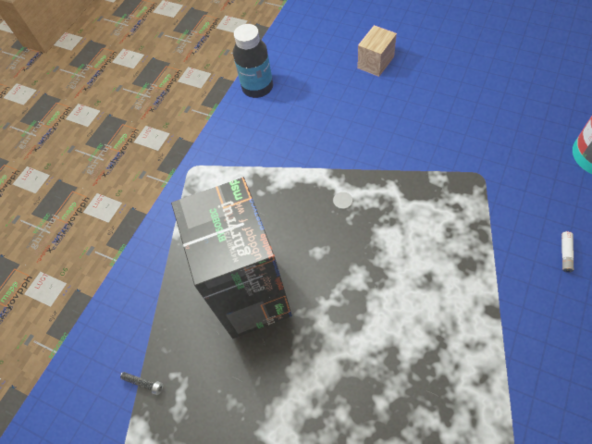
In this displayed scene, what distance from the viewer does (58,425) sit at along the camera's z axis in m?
0.50

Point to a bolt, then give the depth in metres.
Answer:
(142,383), 0.501 metres

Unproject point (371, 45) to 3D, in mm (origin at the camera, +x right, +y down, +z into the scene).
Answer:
(99, -232, 658)

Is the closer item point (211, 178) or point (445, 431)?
point (445, 431)

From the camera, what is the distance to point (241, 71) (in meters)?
0.65

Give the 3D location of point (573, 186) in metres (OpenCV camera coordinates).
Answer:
(0.322, -0.041, 0.578)

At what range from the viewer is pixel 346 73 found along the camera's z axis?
69.3 cm

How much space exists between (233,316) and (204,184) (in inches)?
8.25

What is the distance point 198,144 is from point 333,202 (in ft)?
0.65

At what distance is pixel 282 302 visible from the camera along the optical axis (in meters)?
0.49

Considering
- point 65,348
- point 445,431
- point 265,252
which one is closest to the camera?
point 265,252

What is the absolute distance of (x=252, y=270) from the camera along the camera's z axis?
40.6 centimetres

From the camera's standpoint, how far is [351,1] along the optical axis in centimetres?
76.4

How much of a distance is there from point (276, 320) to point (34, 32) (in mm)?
1663

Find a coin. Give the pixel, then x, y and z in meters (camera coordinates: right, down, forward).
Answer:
(342, 200), at (0.055, -0.026, 0.592)

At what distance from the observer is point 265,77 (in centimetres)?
66.2

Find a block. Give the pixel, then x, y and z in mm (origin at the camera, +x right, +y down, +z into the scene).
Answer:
(376, 50), at (106, -224, 653)

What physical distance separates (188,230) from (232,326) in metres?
0.13

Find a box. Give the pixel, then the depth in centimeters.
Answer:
[231,257], 40.1 centimeters

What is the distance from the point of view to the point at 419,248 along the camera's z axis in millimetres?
556

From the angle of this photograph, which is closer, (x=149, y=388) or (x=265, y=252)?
(x=265, y=252)
